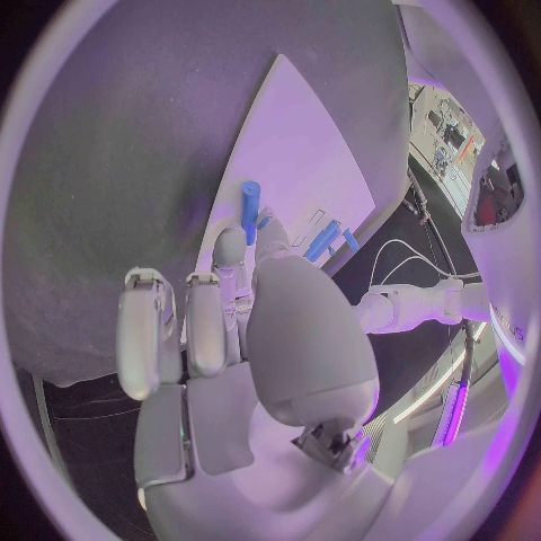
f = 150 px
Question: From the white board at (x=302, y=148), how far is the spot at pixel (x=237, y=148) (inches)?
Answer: 2 in

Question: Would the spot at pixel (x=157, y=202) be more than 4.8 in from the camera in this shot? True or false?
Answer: false

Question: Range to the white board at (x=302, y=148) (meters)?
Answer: 0.11 m

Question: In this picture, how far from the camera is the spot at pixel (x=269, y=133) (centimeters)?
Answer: 9 cm

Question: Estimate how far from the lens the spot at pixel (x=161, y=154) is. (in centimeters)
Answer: 6 cm

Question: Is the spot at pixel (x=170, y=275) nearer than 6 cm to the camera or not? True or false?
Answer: false

